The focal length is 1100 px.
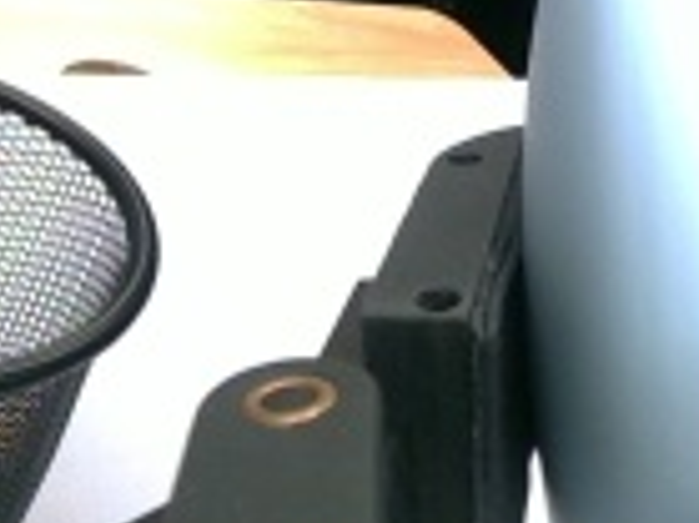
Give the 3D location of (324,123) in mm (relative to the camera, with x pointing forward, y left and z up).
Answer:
(477, 9, 59)

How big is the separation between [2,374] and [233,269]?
0.195m

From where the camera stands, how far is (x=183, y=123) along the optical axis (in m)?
0.438

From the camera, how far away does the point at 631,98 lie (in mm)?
78

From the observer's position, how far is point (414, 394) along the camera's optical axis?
82 mm

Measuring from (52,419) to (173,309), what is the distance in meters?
0.142

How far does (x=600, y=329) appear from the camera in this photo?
0.079m

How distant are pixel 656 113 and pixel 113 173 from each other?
0.177 meters

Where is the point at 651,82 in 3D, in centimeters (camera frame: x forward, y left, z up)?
(7.8, -2.2, 1.3)

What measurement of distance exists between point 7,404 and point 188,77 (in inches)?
10.94

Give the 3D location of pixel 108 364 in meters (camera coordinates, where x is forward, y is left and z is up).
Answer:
(0.338, 0.065, -0.028)

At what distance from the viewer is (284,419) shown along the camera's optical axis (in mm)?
74

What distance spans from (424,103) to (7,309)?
303 mm

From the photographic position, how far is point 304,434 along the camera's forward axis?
0.072 metres

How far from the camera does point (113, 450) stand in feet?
1.036

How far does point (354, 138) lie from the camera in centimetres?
47.7

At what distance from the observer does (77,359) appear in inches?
7.97
